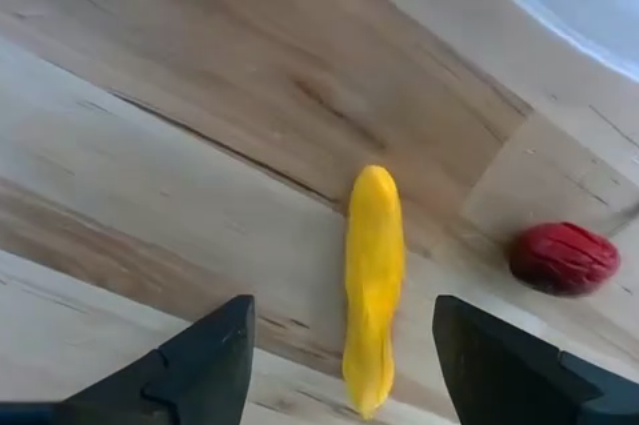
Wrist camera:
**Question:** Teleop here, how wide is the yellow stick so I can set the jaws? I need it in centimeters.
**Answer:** 1.4 centimetres

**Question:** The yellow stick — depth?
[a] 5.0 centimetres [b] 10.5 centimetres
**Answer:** b

